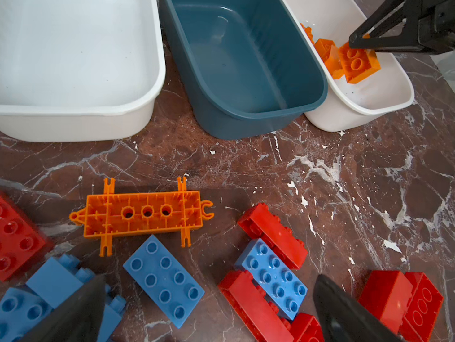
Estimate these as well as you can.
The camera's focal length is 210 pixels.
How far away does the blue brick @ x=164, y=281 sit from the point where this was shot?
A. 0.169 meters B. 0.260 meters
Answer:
A
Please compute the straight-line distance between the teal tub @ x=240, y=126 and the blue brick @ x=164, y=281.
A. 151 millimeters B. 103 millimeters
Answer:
A
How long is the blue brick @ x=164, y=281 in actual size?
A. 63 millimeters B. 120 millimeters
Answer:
A
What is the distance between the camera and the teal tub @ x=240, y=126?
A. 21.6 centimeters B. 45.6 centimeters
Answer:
A
